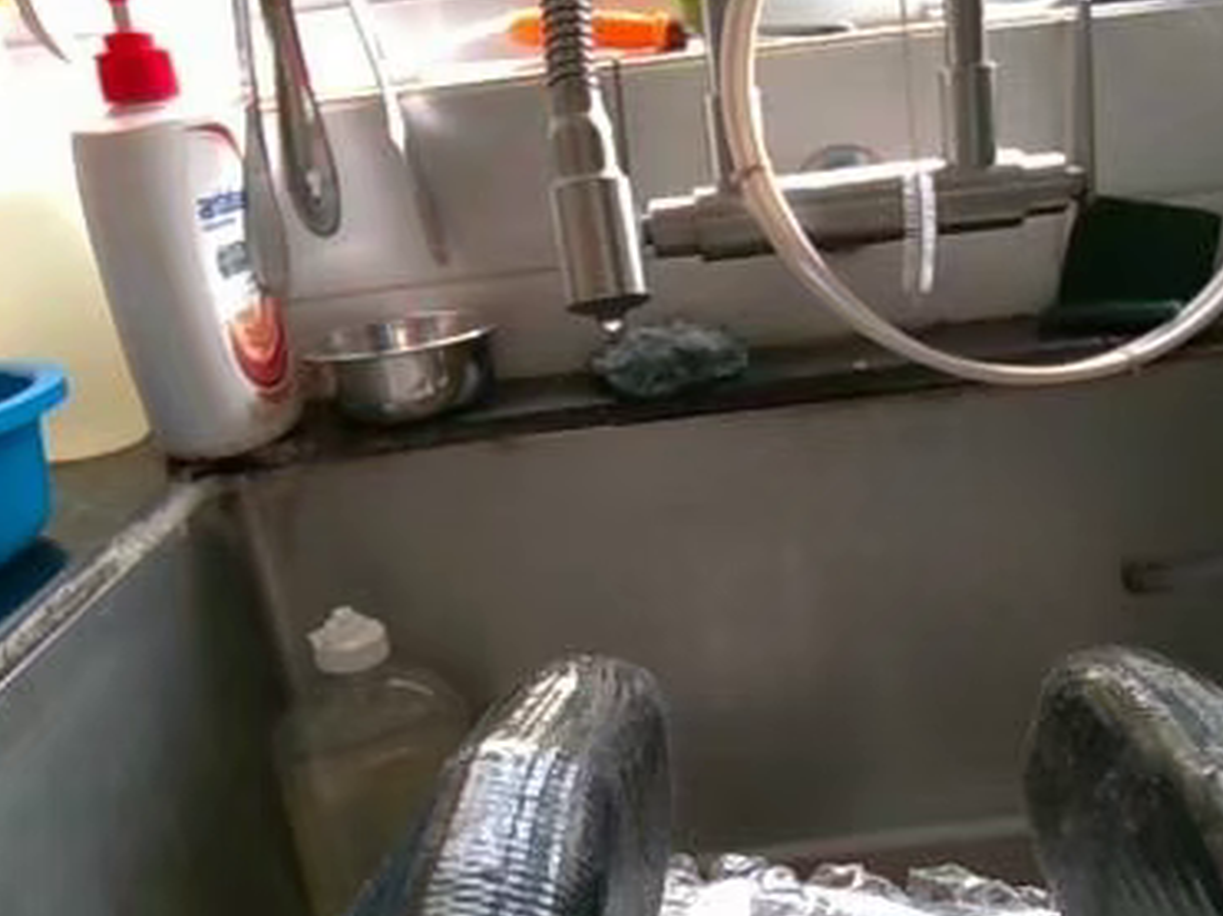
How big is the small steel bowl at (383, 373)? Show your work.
Physical size ≈ 6.8 cm
Endpoints: (327, 385), (485, 353)
Size in pixels = √((485 − 327)² + (385 − 353)²) = 161 px
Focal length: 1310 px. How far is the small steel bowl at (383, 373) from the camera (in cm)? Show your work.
Distance from the camera = focal length × physical size / size in pixels = 1310 × 6.8 / 161 = 55.3 cm
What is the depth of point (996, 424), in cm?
55.6
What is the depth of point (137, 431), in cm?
55.7
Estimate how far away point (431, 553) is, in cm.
57.0
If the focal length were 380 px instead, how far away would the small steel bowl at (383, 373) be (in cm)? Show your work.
Distance from the camera = focal length × physical size / size in pixels = 380 × 6.8 / 161 = 16.0 cm
